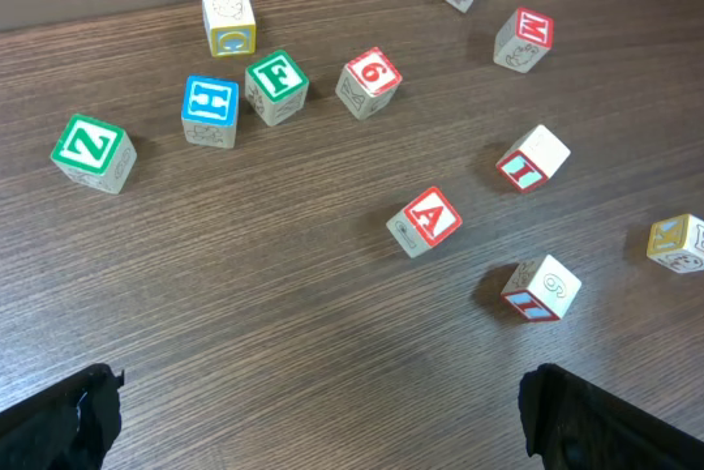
> how much distance between gripper fingers and the red-faced cube at [369, 78]
Use mm. Roughly is fine.
approx 224 millimeters
> For alignment with the green-faced cube at [277, 80], how should the TCP move sideways and vertically in the tool frame in mm? Roughly is fine.
31 millimeters left and 44 millimeters up.
> Give the along-axis distance from the fingertip plane to the green-faced cube at [277, 80]. Use mm. Roughly is fine.
203 millimeters along the approach axis.
> Based on the hand-eye camera, up or down to aim at the yellow-faced cube at [224, 30]?
Up in the wrist-cam view.
> what's the side-to-side gap from the fingers to the yellow-faced cube at [224, 30]
Use mm. Roughly is fine.
Something like 66 millimeters left.
